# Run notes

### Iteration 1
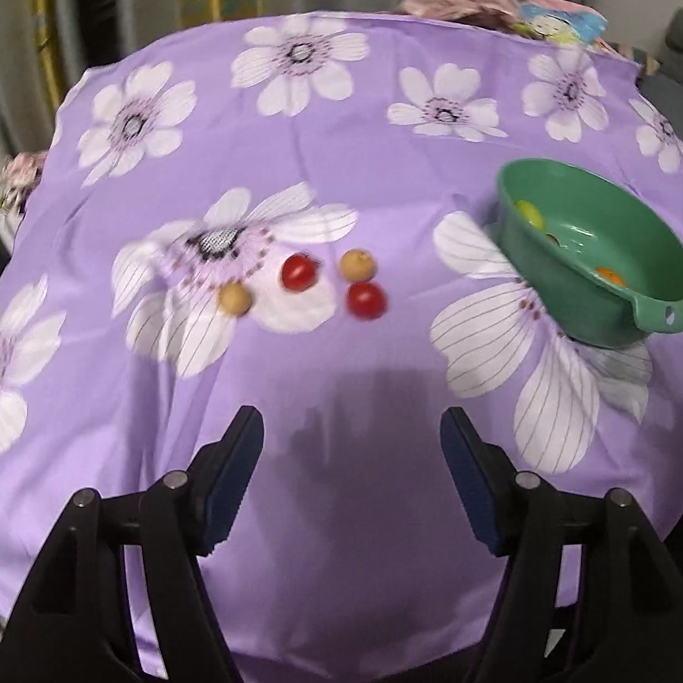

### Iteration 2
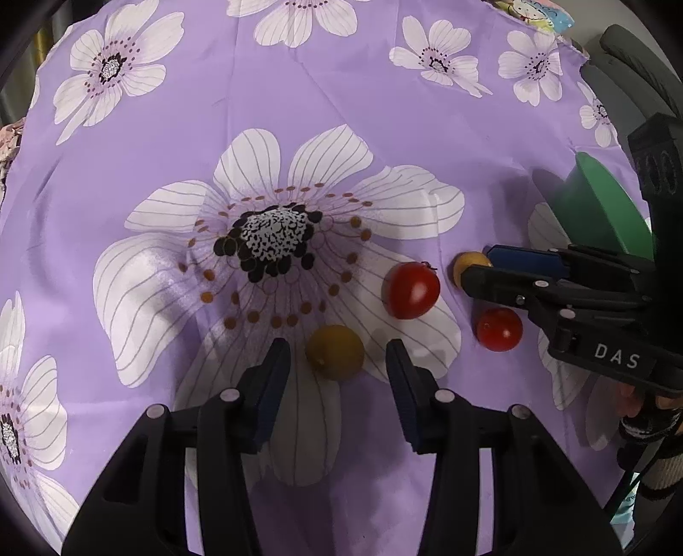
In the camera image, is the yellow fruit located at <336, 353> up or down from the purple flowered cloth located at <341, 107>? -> down
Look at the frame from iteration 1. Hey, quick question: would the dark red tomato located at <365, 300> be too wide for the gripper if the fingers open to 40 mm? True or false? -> false
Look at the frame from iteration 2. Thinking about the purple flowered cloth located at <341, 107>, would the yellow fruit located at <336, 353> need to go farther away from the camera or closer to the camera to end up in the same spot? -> farther
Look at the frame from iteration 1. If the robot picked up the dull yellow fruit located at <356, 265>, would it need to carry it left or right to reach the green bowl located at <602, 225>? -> right
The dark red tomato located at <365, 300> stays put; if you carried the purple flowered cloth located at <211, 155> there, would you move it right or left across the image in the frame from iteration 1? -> right
